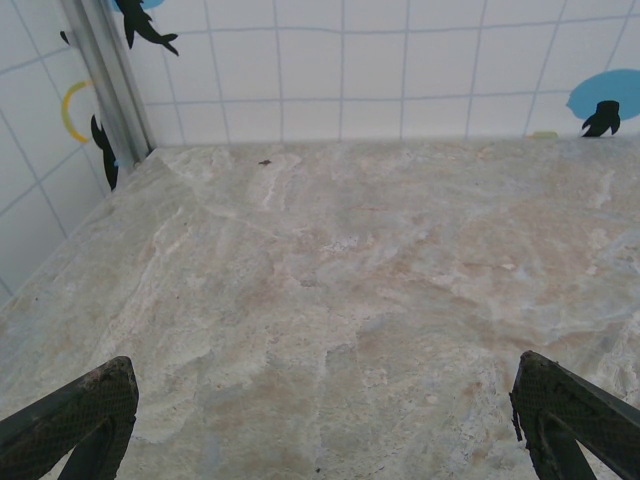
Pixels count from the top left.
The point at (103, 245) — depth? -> Estimated at 32.4 centimeters.
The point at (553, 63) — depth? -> Estimated at 42.4 centimeters.
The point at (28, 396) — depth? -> Estimated at 21.7 centimeters.
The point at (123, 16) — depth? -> Estimated at 42.9 centimeters.
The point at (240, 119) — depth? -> Estimated at 49.2 centimeters.
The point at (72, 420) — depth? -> Estimated at 7.2 centimeters.
